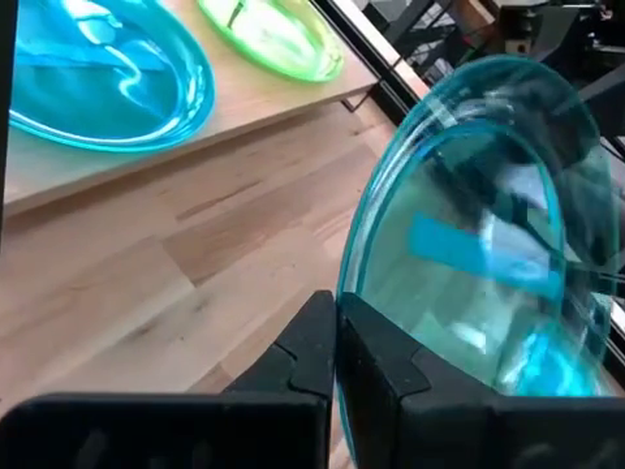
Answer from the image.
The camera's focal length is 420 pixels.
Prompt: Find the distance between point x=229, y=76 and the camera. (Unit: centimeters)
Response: 33 cm or so.

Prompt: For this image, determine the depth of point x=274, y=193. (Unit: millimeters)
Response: That's 353 mm.

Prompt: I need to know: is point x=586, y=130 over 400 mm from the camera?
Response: no

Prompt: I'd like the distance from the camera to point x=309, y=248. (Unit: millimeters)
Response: Close to 343 mm.

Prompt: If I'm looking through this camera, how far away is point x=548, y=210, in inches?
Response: That's 7 in.

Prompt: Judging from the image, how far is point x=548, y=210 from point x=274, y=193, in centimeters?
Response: Close to 22 cm.

